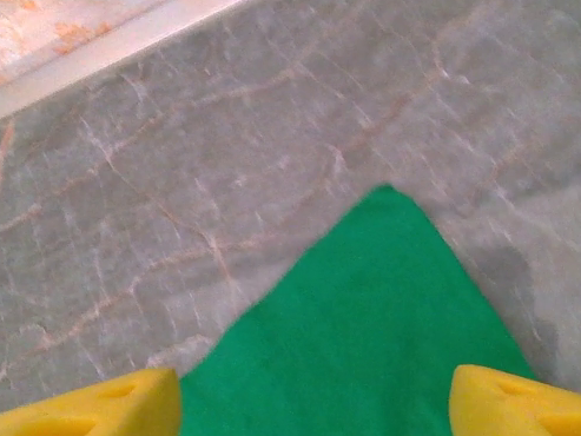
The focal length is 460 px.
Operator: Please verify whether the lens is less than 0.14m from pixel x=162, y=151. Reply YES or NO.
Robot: NO.
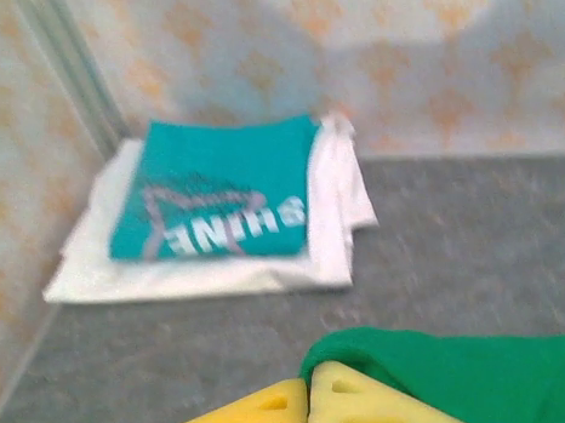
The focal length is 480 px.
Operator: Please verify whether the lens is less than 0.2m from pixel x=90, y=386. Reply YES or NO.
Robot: NO.
